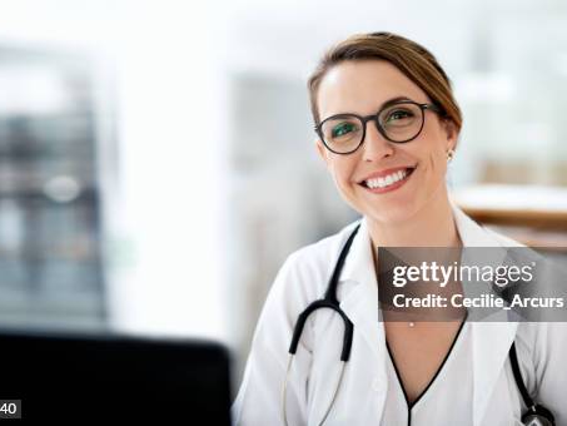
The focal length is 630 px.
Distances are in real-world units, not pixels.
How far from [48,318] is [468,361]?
3.11 metres

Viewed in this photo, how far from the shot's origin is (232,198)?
2861mm

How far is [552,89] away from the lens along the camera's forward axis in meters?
3.22

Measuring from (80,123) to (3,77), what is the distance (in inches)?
19.0

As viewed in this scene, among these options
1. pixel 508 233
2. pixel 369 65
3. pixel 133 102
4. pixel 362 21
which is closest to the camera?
pixel 369 65

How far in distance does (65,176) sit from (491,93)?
2.27m

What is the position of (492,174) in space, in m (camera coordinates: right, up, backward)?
(1.13, 0.21, -3.37)

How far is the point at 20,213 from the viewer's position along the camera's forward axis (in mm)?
3386

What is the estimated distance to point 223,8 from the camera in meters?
2.77

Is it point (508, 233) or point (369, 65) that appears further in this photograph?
point (508, 233)

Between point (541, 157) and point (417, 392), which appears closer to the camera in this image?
point (417, 392)

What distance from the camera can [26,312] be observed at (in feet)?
11.6

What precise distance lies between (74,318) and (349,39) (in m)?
3.01

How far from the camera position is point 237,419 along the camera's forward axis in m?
0.94

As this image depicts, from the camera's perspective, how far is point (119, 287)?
3096 millimetres

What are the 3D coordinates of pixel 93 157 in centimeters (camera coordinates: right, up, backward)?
(-95, 28, -321)

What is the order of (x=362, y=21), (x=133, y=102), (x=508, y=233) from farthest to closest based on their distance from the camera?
1. (x=133, y=102)
2. (x=362, y=21)
3. (x=508, y=233)

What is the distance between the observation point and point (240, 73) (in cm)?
293

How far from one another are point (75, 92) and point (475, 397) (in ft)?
9.17

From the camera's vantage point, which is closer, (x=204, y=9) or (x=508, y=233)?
(x=508, y=233)

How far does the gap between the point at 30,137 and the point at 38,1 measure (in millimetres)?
721

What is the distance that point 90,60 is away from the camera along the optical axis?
302 centimetres

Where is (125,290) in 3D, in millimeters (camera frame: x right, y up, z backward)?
(-760, -371, -3077)
